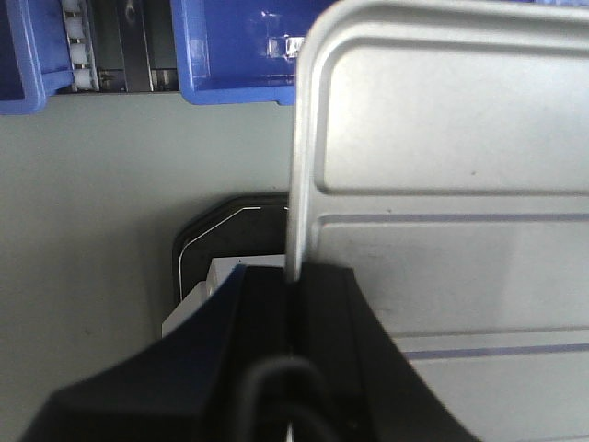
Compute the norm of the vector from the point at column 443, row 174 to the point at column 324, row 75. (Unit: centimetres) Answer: 4.4 cm
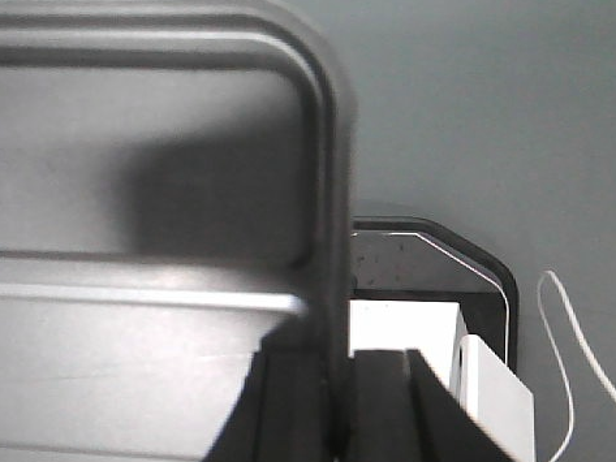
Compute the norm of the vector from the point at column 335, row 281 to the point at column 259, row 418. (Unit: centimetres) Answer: 3.5 cm
